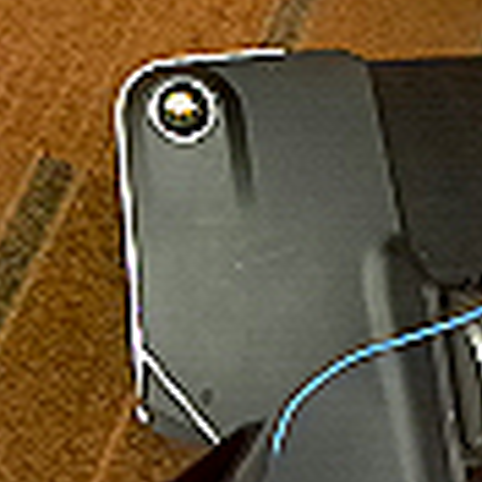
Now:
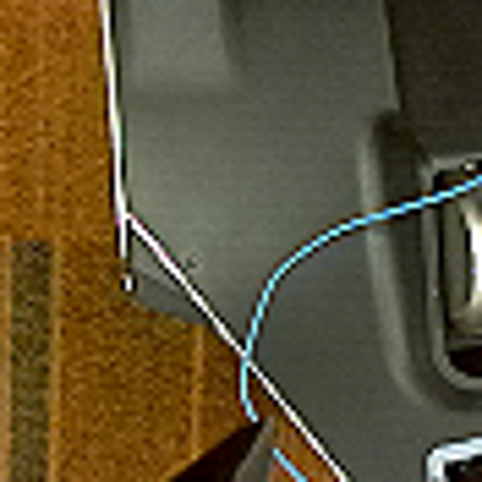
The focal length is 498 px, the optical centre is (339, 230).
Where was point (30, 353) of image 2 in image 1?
[8, 263]
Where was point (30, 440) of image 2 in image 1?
out of view
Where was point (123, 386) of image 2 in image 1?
[79, 327]
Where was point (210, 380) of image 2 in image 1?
hidden
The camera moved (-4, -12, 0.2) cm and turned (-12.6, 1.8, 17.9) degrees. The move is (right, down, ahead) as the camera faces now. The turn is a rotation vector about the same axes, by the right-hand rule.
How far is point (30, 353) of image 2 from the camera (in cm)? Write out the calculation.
Same point in image 1: (8, 263)
Lens distortion: small
With the camera's turn undone = (8, 263) rotated by (12.6, -1.8, -17.9) degrees = (-1, 258)
Disparity in y = 258 - 353 = -95 px
Pixels from centre = 258 - 230 = 28 px
Depth = (focal length * move down - pixels from centre * move ahead) / disparity = (498 * (-12) - 28 * 0.2) / (-95) = (-5976 - 5.6) / (-95) = -5981.6 / (-95) = 63.0 cm
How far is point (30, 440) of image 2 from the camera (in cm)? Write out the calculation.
Same point in image 1: out of view, so can't triangulate
Depth by eye ~ 63.5 cm
